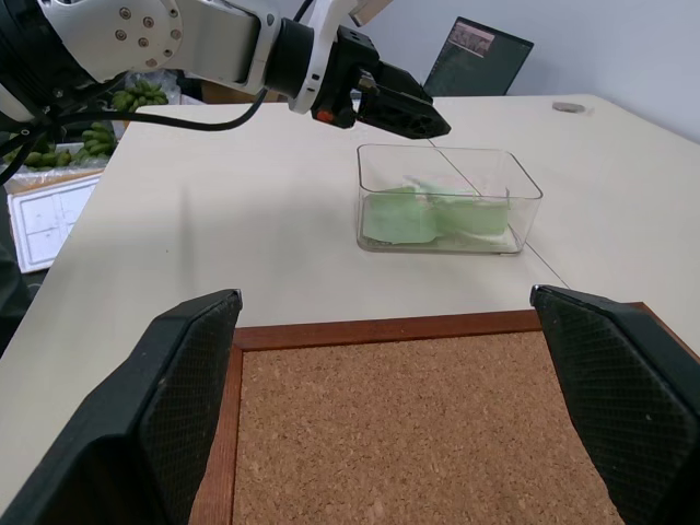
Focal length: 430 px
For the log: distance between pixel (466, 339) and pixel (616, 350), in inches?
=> 8in.
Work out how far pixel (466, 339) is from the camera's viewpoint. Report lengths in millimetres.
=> 269mm.
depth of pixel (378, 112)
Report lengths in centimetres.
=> 31cm.
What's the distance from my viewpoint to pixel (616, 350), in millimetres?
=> 70mm.
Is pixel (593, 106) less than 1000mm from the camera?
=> Yes.
